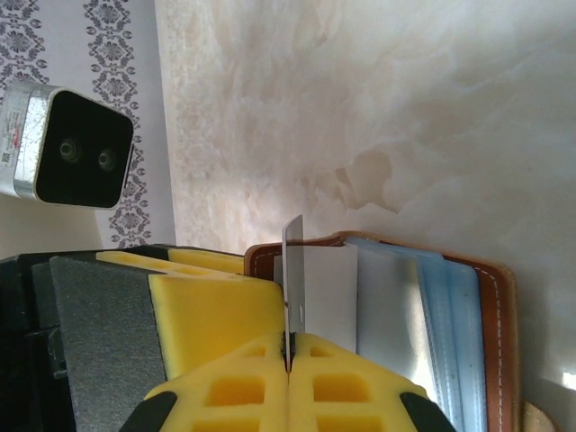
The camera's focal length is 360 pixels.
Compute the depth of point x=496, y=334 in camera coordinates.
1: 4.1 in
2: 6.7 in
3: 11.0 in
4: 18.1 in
1
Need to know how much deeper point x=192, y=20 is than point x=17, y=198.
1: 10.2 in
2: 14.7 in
1
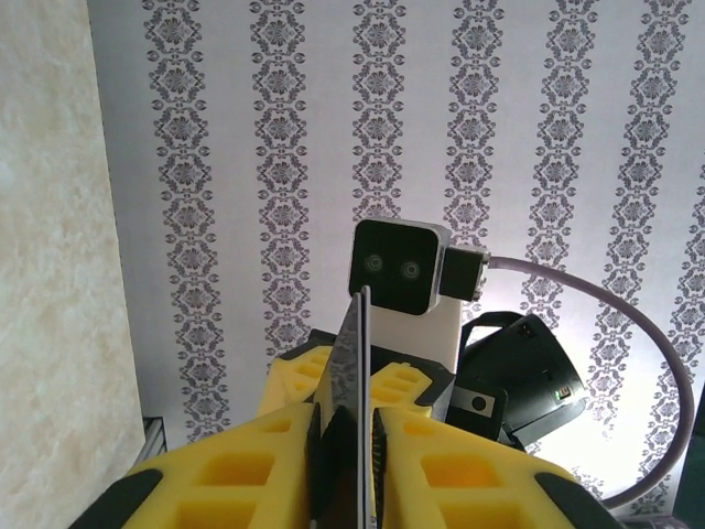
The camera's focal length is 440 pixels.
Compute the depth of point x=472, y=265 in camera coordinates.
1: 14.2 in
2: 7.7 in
2
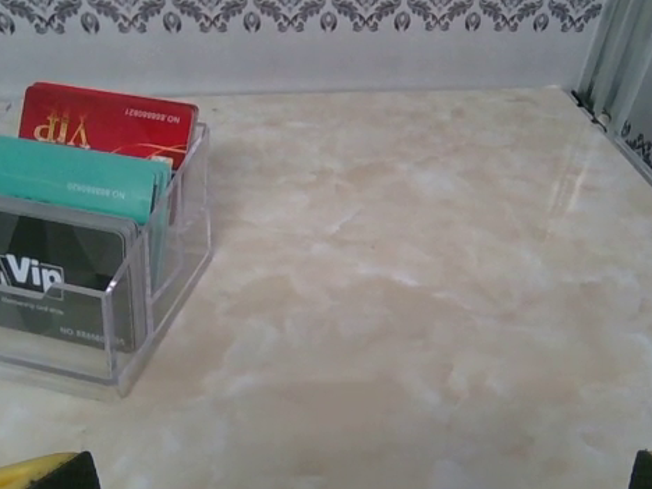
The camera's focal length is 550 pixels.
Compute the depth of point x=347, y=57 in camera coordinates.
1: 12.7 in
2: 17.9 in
2
